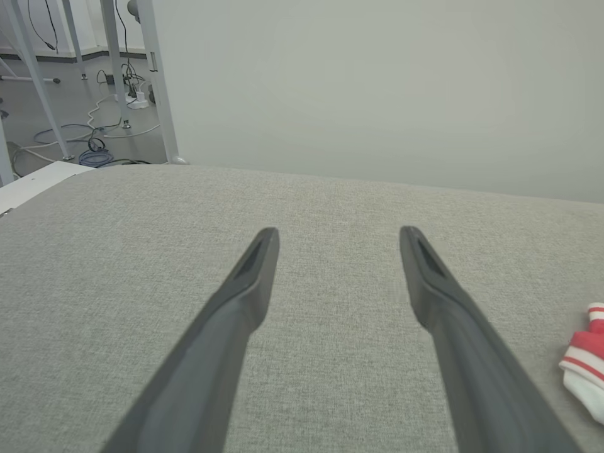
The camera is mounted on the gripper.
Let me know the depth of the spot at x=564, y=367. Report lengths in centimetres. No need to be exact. 19cm
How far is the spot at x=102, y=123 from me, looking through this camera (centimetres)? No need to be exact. 148cm
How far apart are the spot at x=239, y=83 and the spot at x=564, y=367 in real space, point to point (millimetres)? 613mm
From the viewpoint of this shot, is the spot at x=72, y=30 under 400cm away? Yes
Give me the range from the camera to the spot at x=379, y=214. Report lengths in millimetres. 337mm
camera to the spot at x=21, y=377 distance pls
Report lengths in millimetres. 192mm
